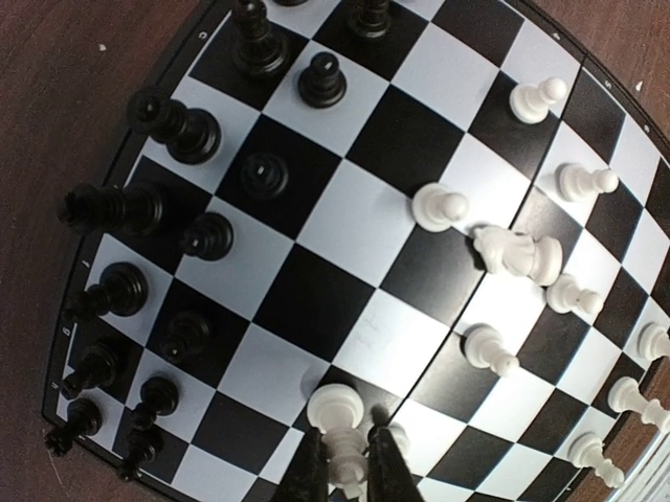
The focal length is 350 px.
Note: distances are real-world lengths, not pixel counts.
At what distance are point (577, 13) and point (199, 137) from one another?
0.627ft

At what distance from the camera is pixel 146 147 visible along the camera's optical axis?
10.6 centimetres

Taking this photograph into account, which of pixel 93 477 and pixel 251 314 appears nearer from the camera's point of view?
pixel 251 314

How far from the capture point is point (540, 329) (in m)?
0.127

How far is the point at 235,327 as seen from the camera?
4.61 inches

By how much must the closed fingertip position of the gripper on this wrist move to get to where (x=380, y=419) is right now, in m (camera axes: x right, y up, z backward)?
(0.013, -0.008, -0.033)

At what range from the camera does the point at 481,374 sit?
12.7 cm

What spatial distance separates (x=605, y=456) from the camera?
0.166m

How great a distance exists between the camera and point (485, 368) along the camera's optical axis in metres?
0.127

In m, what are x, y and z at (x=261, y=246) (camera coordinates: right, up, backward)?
(-0.027, 0.005, -0.114)

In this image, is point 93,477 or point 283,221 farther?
point 93,477

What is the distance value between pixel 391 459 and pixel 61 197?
0.163m

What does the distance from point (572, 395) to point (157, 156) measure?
0.199 m

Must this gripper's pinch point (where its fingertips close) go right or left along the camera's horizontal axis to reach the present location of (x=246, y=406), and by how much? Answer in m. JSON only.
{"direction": "left", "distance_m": 0.038}

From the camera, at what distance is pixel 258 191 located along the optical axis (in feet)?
0.348

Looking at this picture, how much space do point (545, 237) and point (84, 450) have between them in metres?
0.220

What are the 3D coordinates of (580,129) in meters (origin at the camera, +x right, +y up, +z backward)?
(0.097, 0.055, -0.117)

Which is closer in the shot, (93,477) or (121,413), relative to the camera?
(121,413)

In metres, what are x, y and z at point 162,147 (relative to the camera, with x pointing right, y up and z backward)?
(-0.063, 0.039, -0.106)

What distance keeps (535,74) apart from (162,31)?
154 mm

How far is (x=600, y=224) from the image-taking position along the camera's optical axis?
0.123 m

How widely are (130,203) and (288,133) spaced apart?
0.180 feet

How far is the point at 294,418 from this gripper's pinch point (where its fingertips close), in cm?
3.7

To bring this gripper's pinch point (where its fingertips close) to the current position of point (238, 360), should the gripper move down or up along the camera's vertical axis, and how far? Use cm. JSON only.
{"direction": "up", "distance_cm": 1.8}

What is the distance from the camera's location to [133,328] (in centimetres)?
11.4
